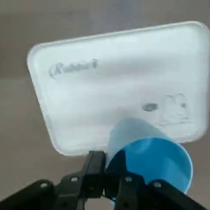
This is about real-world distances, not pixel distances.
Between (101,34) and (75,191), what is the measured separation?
0.26 meters

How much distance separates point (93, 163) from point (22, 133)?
0.29 meters

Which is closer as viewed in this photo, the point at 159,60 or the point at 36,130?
the point at 159,60

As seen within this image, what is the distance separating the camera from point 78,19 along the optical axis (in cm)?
28.2

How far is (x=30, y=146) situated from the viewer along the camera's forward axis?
369 millimetres

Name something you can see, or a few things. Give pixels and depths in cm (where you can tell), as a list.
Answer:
- white tray (108, 92): 31.7 cm
- blue cup (151, 160)

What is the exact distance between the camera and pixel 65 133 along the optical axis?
35.1cm

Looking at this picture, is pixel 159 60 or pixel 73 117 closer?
pixel 159 60

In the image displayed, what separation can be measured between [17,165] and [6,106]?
5.49 inches

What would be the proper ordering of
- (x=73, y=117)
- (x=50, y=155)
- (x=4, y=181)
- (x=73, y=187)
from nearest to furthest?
(x=73, y=187), (x=73, y=117), (x=50, y=155), (x=4, y=181)

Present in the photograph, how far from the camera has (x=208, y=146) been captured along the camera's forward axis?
343 mm

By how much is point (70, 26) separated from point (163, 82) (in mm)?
189

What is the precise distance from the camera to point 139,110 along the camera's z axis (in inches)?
12.79

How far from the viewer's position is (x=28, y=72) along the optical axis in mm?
317

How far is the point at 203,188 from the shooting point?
0.38 meters

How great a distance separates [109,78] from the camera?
0.31m

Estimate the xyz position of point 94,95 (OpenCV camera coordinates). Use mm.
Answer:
(-20, -17, 321)

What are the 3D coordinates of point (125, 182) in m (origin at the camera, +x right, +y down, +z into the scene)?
(0.012, 0.046, 0.099)
